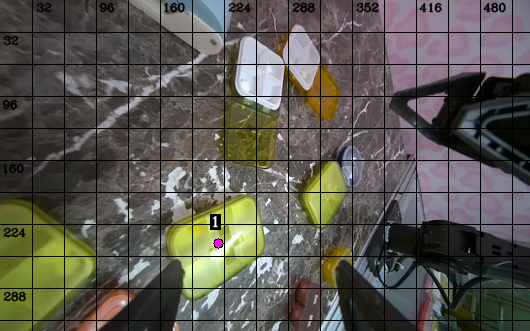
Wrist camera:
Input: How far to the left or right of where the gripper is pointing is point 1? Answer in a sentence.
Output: The TCP must translate sideways to align with point 1, by 3.9 centimetres to the left.
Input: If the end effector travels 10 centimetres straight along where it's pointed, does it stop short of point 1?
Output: No
